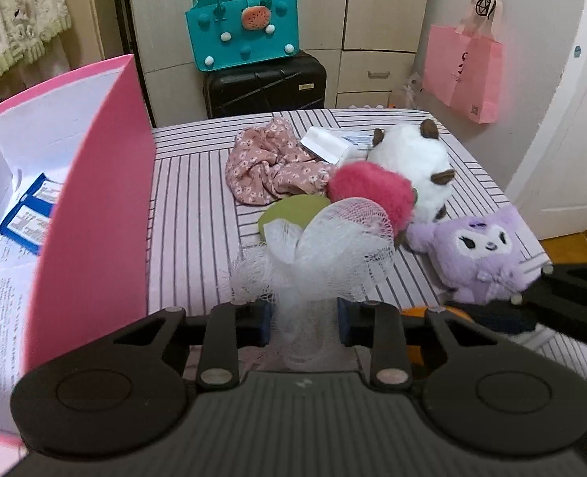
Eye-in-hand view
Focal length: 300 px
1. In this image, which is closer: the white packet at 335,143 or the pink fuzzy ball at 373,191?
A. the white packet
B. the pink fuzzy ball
B
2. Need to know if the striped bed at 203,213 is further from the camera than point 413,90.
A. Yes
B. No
B
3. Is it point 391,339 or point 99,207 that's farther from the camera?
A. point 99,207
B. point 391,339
A
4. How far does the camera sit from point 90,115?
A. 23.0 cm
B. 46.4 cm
A
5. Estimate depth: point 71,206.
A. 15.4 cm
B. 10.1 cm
B
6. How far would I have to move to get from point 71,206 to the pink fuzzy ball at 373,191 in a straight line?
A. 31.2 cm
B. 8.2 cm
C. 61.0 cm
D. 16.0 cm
D
